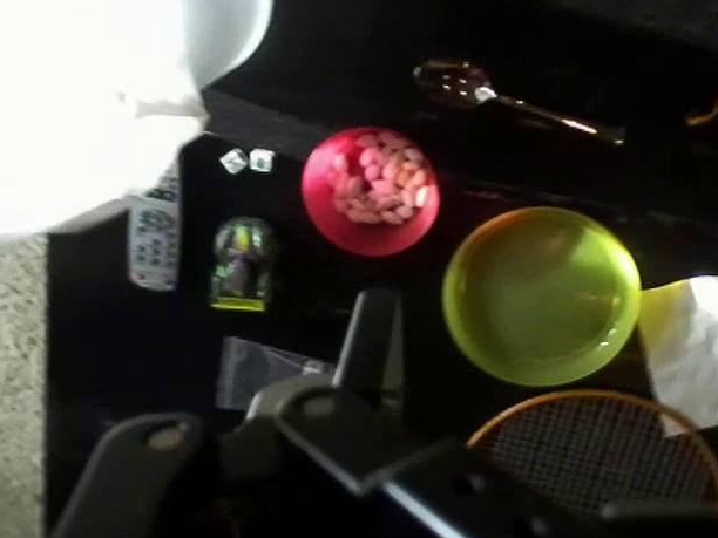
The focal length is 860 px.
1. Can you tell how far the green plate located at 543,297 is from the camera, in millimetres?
805mm
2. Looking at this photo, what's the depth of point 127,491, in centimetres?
10.4cm
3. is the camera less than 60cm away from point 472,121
no
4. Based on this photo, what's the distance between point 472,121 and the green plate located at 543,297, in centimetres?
18.1cm
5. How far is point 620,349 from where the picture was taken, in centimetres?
79.3cm
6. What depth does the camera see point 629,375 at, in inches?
32.8in
